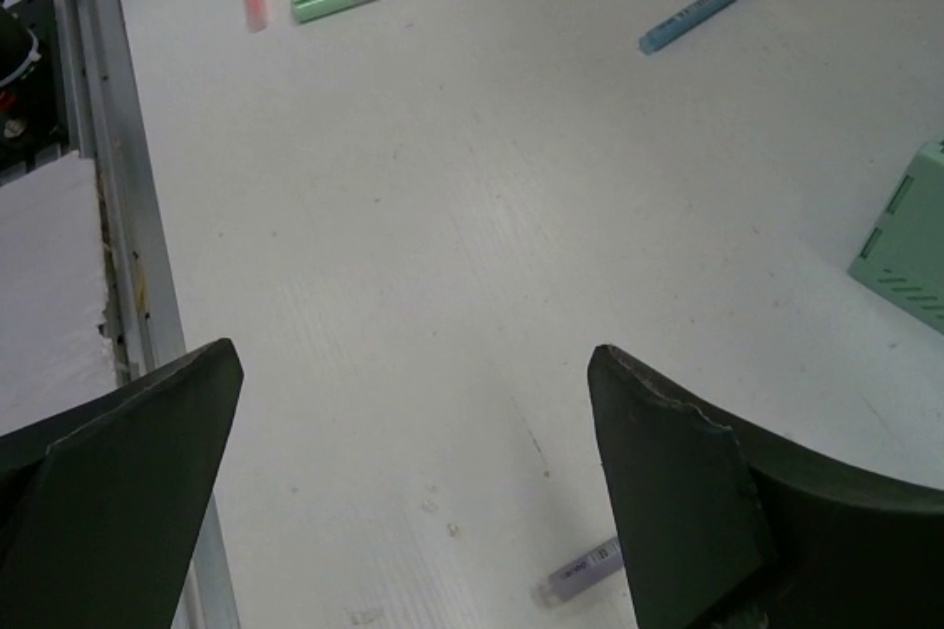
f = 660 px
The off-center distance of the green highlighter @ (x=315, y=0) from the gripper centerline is 8.6 centimeters to the left.
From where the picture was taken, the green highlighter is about 46.9 centimeters away.
